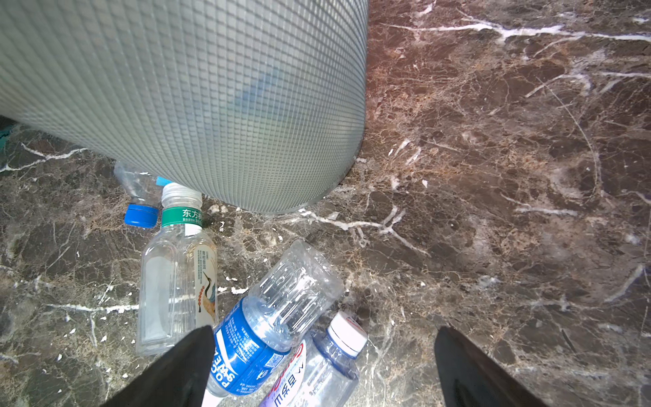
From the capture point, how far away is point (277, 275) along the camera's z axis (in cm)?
19.4

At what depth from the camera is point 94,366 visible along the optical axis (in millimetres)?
279

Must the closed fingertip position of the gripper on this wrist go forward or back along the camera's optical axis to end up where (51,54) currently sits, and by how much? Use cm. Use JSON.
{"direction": "back", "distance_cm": 2.5}

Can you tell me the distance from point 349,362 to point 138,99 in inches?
8.36

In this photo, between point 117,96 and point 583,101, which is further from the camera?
point 583,101

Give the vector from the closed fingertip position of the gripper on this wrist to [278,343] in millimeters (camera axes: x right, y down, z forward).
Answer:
(-35, 50, 91)

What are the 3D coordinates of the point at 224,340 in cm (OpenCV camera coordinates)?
(-8.1, 10.0, 18.7)

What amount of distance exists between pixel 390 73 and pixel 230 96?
0.795 ft

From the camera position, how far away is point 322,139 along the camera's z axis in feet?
0.586

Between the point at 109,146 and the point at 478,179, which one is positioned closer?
the point at 109,146

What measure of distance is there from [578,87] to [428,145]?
0.501ft

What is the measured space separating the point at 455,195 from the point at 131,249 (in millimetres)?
408

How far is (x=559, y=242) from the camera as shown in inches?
8.06

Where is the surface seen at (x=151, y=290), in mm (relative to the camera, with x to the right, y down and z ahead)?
(-163, 72, 217)

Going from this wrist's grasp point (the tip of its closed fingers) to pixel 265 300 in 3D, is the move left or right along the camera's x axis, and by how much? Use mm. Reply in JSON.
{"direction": "left", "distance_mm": 46}

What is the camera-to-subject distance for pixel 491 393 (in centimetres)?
5.9

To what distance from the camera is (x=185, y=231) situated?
0.809ft

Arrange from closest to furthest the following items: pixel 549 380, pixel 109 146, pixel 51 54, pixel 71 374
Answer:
pixel 51 54, pixel 109 146, pixel 549 380, pixel 71 374

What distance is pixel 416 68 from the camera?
0.909 ft

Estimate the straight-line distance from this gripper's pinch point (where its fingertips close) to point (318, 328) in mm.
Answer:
151

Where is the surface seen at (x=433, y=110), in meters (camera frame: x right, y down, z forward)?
(0.127, -0.106, 0.260)

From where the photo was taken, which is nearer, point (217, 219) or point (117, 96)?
point (117, 96)

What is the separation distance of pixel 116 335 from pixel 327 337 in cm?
27.9

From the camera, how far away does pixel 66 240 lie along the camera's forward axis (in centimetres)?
33.9

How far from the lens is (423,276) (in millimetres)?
223

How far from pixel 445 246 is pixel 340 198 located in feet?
0.380

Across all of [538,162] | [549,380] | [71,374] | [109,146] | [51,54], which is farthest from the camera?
[71,374]
